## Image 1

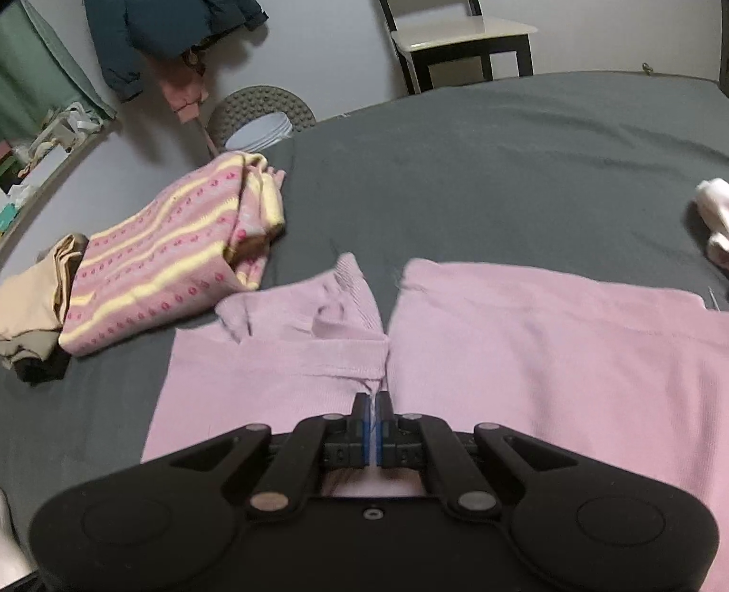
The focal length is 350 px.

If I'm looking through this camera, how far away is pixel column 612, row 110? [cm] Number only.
27
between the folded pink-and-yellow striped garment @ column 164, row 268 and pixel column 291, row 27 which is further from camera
pixel column 291, row 27
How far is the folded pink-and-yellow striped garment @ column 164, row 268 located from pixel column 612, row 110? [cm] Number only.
46
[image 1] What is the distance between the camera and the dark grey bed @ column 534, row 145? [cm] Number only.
26
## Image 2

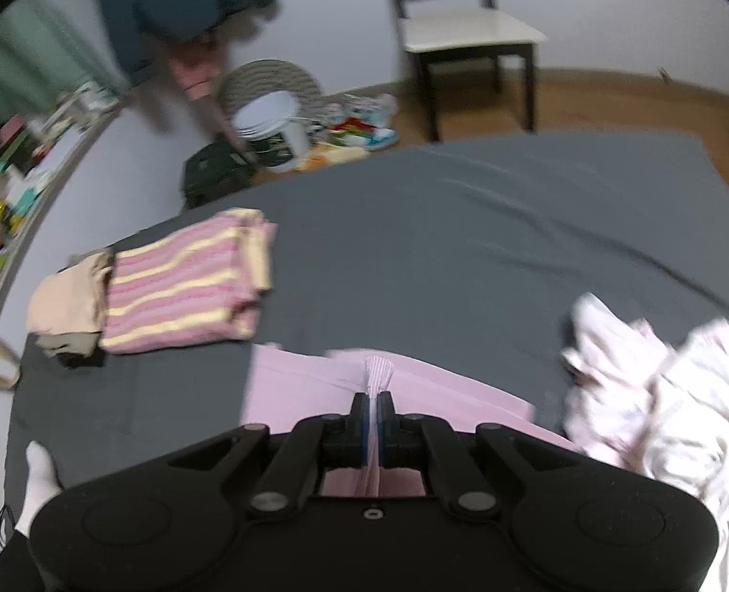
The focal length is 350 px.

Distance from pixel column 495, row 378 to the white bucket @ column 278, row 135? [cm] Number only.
121
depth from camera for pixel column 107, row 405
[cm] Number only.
41
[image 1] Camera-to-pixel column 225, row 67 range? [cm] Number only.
120
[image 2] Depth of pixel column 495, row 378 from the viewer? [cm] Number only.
29
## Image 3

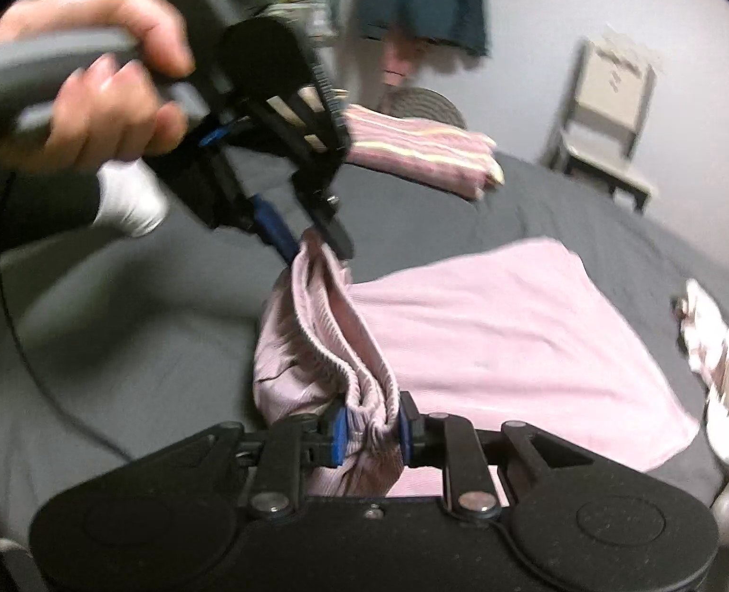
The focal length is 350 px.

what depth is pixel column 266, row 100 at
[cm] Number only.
15
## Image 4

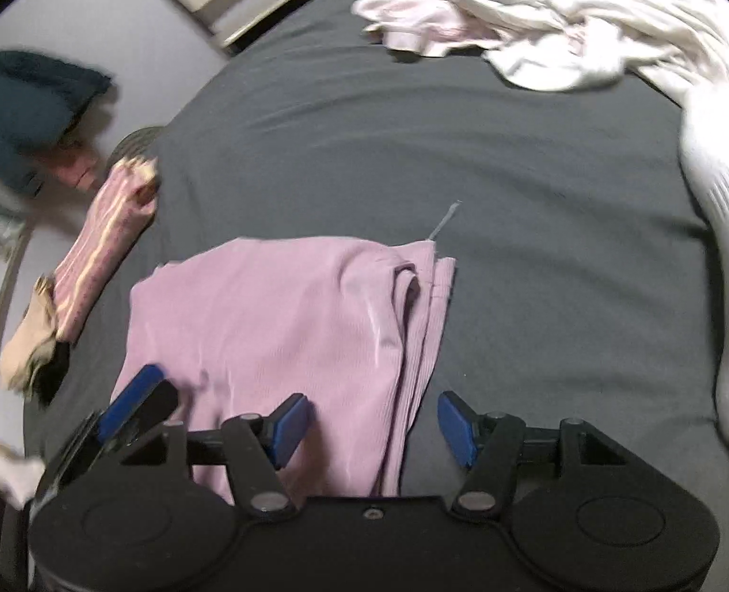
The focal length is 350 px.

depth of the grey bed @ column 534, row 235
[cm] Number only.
16
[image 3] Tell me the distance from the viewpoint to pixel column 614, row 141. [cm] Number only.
125
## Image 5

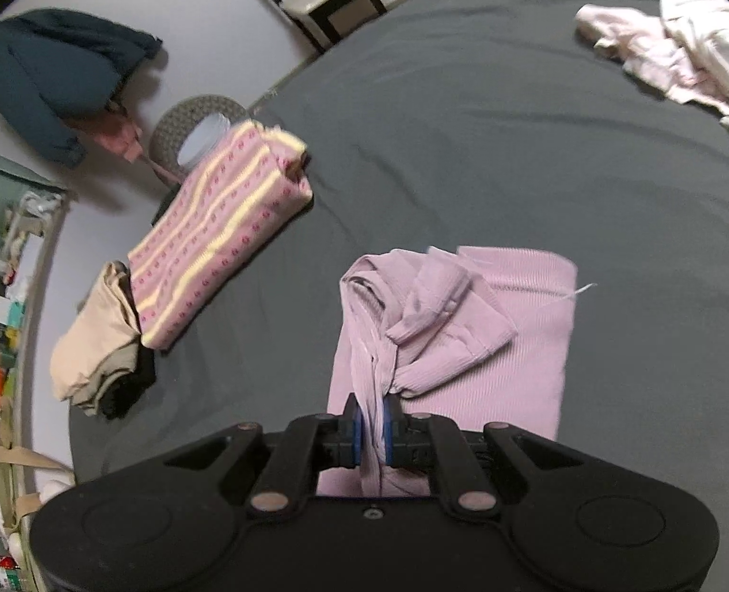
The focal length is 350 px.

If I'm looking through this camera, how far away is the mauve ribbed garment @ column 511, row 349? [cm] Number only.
17
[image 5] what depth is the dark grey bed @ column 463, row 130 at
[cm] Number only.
27
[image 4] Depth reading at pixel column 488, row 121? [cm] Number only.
20
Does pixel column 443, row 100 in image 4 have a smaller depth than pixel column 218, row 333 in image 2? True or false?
True
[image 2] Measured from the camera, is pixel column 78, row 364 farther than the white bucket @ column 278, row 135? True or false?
False
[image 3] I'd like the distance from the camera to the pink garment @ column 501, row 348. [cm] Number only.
26
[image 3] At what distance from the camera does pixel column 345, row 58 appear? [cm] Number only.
134
